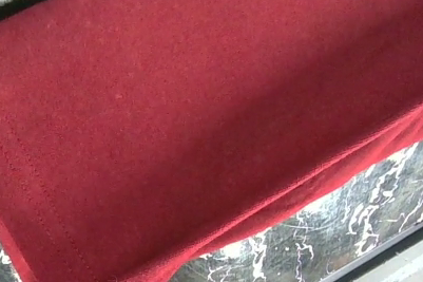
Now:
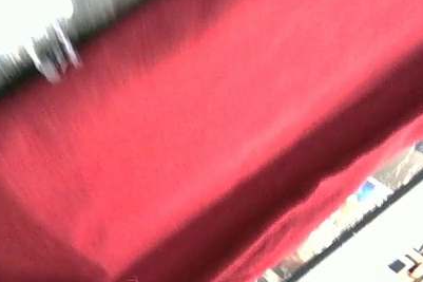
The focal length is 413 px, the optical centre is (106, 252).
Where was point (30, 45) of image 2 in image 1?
out of view
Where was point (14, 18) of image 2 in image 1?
out of view
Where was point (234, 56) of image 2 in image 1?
out of view
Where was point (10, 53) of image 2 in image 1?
out of view
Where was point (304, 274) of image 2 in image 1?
out of view
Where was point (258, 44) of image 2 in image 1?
out of view
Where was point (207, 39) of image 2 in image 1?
out of view
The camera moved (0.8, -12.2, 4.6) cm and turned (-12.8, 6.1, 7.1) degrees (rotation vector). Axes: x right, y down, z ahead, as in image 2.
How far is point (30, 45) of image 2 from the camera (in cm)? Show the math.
Same point in image 1: out of view, so can't triangulate
Estimated depth ≈ 8.4 cm
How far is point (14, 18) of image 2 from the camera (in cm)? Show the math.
Same point in image 1: out of view, so can't triangulate
Estimated depth ≈ 7.9 cm
